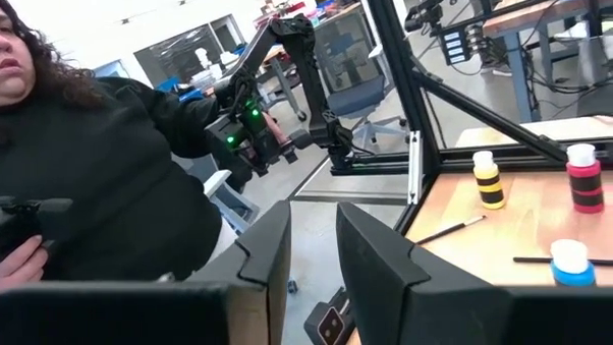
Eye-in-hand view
Which side would I find the white cap near (568,249) on relative to my fingers, left or right?
A: right B: left

A

Which way, and how far, should the hand shift sideways to be centered on the blue bottle near (573,270)?
A: left: 0.278 metres B: right: 0.278 metres

B

What distance along the pointing axis separates the jaws from the blue bottle near (573,270)?
A: 0.036 metres B: 0.173 metres C: 0.079 metres

B

How much up or down, in gripper terms, separates the jaws' aim from the white cap near (568,249)?
A: down: 0.146 metres B: up: 0.146 metres

A

How much more forward travel do the fingers need to be level with the white cap near (568,249)?
A: 0.120 metres B: 0.079 metres C: 0.183 metres

C

